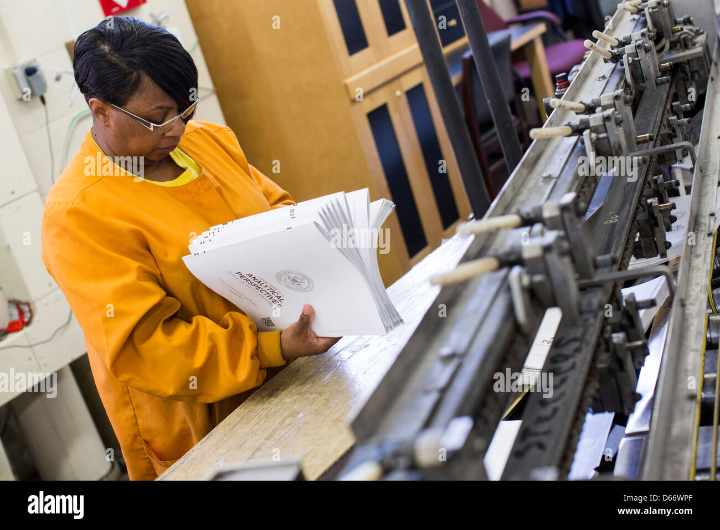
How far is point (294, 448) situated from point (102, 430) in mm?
2610

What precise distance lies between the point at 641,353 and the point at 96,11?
2.84 m

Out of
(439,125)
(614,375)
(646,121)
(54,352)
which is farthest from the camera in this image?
(439,125)

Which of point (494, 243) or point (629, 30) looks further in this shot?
point (629, 30)

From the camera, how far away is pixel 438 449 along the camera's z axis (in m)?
0.69

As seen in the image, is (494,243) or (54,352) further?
(54,352)

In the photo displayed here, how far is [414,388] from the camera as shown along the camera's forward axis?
0.83 m

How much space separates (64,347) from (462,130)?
6.25 feet

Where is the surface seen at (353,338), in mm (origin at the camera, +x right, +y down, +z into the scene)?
(-17, 177, 1679)

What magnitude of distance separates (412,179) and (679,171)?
5.81 ft

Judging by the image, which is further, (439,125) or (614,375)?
(439,125)

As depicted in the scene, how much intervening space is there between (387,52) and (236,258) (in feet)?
8.30

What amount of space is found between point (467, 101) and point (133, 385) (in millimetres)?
2674

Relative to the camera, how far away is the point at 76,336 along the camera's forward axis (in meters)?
3.01

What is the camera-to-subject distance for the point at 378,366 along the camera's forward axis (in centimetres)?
151

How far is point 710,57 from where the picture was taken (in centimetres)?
227

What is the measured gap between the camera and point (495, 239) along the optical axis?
43.8 inches

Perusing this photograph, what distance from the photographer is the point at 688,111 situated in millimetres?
2338

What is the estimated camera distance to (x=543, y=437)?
0.90m

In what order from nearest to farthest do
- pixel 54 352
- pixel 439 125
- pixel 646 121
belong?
pixel 646 121
pixel 54 352
pixel 439 125

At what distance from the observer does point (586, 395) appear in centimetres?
99

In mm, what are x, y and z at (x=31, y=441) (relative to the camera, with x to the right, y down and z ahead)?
(-1514, 814, 3203)

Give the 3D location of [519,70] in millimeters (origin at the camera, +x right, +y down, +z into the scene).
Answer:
(1042, -1274, 4543)
